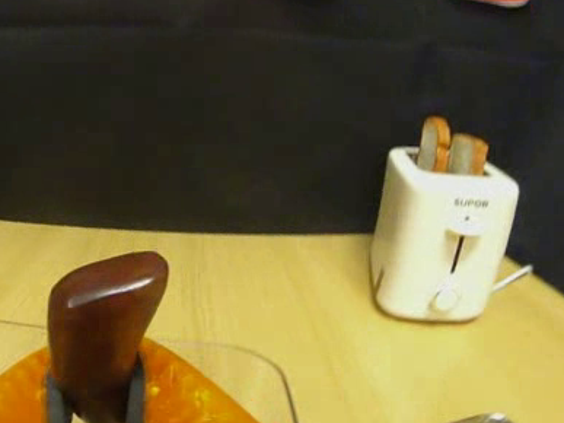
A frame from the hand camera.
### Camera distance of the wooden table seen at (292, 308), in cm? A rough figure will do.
49 cm.

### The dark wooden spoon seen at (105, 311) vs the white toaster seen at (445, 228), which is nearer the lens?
The closer one is the dark wooden spoon.

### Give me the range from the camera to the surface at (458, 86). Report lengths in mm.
Roughly 579 mm from the viewpoint.

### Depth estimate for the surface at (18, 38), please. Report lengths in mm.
It's about 450 mm away.

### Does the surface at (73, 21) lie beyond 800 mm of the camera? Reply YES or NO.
NO

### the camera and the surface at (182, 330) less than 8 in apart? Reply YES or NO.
NO

